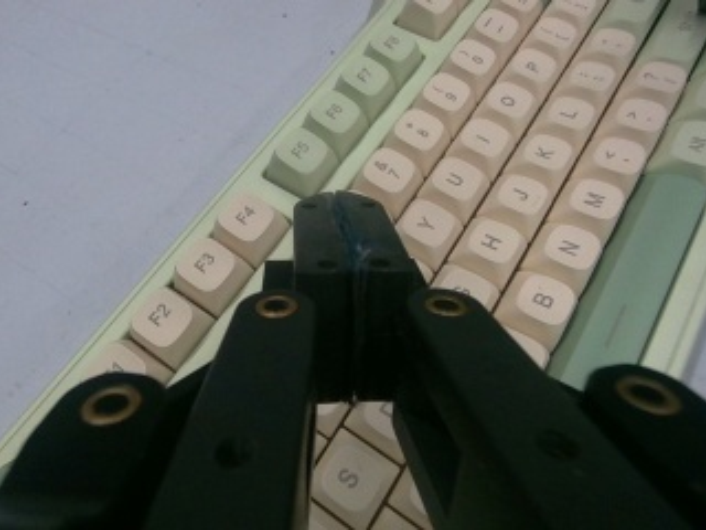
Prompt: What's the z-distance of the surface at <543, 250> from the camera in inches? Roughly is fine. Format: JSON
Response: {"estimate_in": 6}

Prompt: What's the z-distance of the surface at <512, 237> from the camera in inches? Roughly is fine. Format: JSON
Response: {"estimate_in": 6}

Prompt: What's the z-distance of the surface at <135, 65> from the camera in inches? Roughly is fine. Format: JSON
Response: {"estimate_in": 9}

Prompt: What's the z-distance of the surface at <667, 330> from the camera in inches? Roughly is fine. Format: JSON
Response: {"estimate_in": 5}

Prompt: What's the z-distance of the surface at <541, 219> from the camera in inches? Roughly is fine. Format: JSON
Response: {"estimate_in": 6}

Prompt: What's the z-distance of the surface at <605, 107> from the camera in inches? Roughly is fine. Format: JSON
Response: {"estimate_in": 7}

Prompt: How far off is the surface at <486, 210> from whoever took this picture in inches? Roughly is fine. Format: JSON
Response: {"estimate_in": 6}

